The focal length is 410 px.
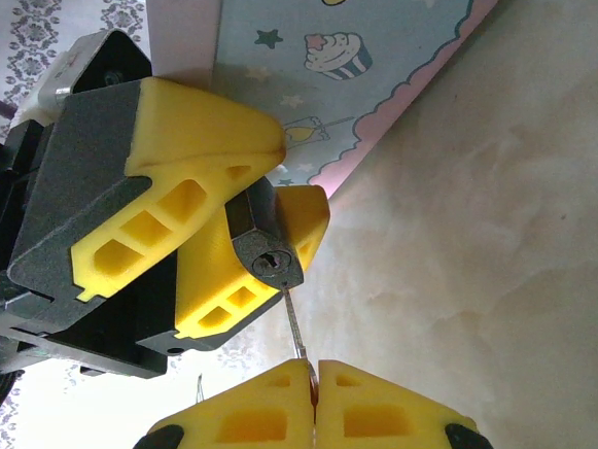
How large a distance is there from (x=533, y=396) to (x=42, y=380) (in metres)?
0.821

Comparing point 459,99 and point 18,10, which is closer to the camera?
point 459,99

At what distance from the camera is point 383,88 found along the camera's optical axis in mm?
116

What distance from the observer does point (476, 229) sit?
0.324ft

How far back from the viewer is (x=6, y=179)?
0.119 m

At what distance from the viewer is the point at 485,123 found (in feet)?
0.325

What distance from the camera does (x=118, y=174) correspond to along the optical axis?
88mm

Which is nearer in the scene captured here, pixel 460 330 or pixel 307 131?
pixel 460 330

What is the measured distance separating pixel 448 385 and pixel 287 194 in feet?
0.242

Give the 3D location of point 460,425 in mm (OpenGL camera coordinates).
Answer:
(25, -32, -62)

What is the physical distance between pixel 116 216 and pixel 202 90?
39 mm

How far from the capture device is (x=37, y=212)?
0.312 ft

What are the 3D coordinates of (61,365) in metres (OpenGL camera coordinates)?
(-0.419, -0.247, -0.712)

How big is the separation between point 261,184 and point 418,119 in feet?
0.180

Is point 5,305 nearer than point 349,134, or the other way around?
point 5,305

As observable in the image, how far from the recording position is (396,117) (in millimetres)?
130

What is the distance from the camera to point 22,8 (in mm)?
707
